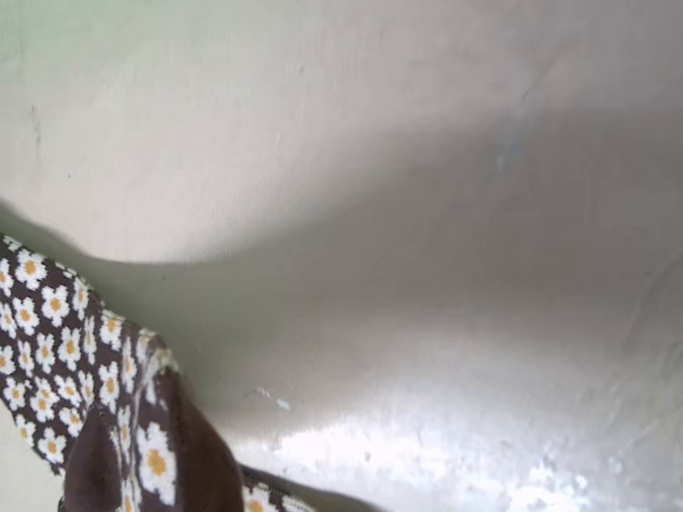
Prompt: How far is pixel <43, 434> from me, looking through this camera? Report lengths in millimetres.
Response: Somewhere near 247 millimetres.

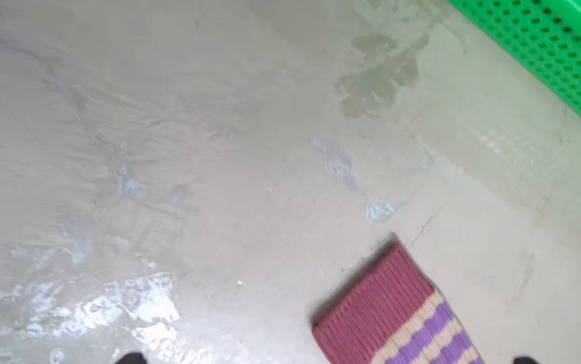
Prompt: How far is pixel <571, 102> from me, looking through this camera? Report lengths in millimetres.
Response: Somewhere near 226 millimetres.

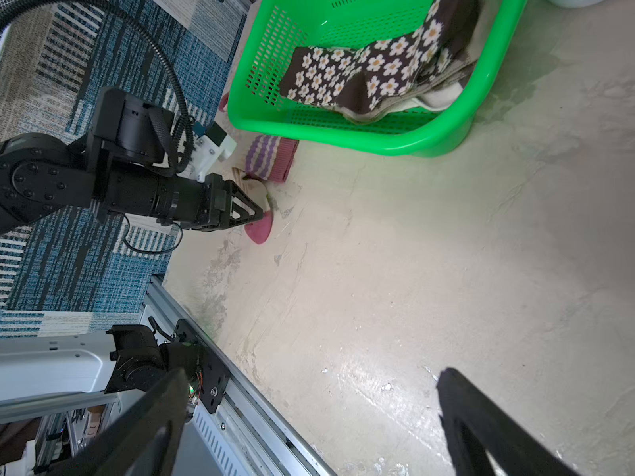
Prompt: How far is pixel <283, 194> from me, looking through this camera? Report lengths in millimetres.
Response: Somewhere near 450 millimetres.

